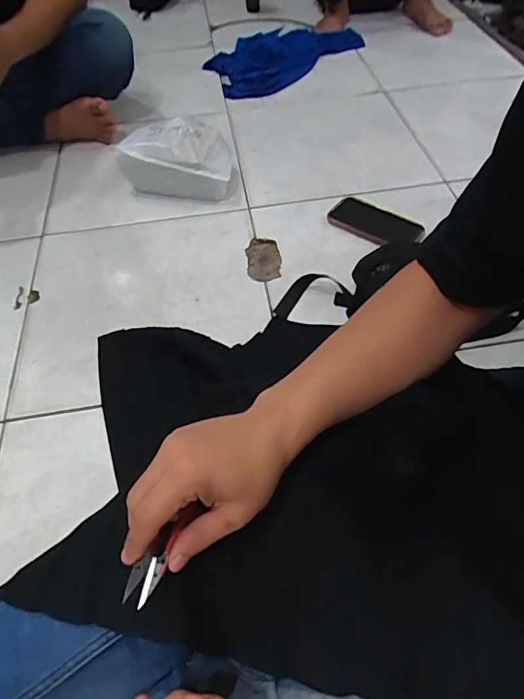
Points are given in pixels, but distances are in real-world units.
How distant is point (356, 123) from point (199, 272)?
0.57 meters

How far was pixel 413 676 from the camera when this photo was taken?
334 millimetres

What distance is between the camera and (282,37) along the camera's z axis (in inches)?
51.52

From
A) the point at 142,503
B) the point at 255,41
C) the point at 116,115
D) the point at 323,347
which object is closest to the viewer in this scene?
the point at 142,503

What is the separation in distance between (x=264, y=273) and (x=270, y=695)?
1.928ft

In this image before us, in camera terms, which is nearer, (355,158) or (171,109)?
(355,158)

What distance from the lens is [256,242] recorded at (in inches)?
32.62

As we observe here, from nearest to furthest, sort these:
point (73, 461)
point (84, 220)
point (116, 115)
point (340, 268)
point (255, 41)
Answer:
point (73, 461) → point (340, 268) → point (84, 220) → point (116, 115) → point (255, 41)

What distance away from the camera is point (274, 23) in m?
1.38

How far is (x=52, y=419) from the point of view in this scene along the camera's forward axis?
63.3 centimetres

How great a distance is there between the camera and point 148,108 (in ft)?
3.67

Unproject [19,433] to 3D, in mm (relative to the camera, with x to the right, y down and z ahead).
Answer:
(-328, 114, 627)

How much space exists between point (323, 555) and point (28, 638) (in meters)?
0.24

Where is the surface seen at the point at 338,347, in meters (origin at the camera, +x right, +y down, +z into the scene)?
(0.065, -0.001, 0.394)

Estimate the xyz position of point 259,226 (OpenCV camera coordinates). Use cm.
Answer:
(-0.5, -22.7, 85.3)

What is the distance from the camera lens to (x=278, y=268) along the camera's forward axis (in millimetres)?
792

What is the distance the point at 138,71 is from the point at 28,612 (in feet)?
3.62

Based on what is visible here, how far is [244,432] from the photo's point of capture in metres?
0.33

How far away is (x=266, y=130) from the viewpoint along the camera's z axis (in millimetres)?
1029

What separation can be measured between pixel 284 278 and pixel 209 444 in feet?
1.60

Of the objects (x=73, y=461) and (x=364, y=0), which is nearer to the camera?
(x=73, y=461)

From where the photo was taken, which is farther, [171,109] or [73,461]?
[171,109]

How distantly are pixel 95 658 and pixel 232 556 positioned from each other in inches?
5.02
